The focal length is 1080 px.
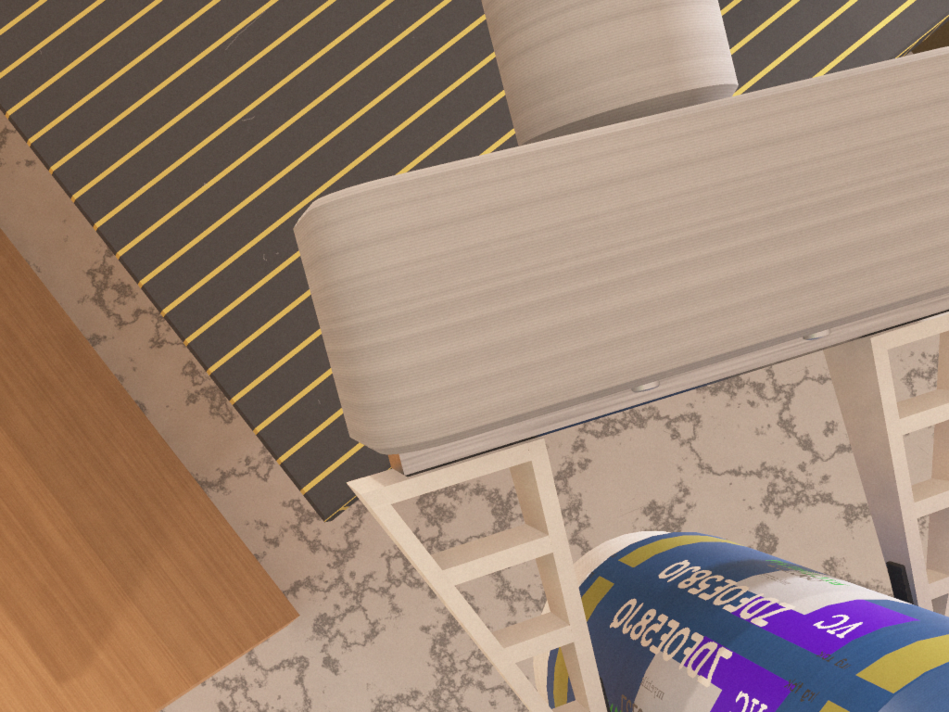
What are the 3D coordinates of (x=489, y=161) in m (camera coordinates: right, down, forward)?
(0.002, -0.031, 0.170)

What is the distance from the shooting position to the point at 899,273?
7.46 inches

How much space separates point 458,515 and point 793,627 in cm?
111.8

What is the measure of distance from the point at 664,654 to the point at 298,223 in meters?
0.103

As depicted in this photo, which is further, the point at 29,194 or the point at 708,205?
the point at 29,194

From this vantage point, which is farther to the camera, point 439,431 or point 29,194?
point 29,194

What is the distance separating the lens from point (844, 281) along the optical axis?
0.613 feet

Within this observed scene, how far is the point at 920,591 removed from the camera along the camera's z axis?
0.214 m

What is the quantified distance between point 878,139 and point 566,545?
0.089 m

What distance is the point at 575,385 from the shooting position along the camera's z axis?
17.4 cm

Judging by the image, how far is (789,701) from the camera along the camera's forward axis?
0.536ft

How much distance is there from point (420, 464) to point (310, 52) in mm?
390

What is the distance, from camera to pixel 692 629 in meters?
0.198

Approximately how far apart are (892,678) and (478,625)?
0.069 metres

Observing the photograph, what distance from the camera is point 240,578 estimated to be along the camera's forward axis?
1.145 meters

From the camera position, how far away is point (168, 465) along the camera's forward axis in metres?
1.221

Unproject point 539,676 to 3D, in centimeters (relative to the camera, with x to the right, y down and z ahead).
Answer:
(1.6, 7.7, 26.0)

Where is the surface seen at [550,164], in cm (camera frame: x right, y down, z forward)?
(1.2, -3.1, 17.3)

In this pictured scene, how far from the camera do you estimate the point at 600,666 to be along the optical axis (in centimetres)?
22.0

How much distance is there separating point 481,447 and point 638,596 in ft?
0.191
